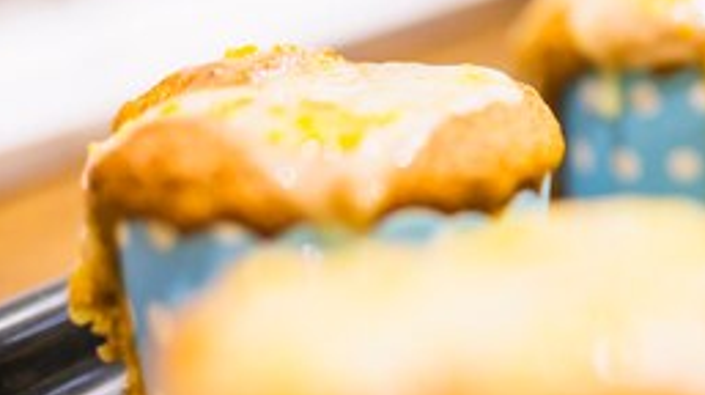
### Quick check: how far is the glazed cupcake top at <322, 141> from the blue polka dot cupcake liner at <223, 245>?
around 1.7 cm

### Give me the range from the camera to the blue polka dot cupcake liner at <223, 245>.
around 28.8 cm

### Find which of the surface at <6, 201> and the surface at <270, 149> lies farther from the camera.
the surface at <6, 201>

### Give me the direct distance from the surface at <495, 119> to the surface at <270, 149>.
around 3.0 cm

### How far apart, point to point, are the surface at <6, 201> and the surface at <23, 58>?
around 4.3 cm

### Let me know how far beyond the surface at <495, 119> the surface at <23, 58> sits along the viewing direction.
around 14.2 cm

